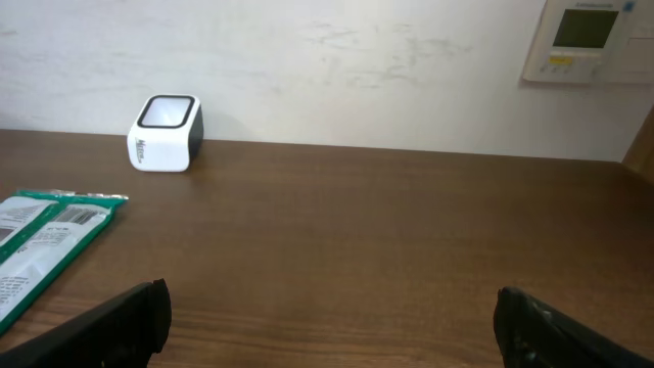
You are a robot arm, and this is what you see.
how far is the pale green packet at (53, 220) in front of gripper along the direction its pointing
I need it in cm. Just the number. 24.3
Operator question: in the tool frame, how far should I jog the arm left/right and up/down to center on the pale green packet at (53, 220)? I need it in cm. 30.5 left, then 12.0 down
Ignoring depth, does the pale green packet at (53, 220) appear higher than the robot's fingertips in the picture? yes
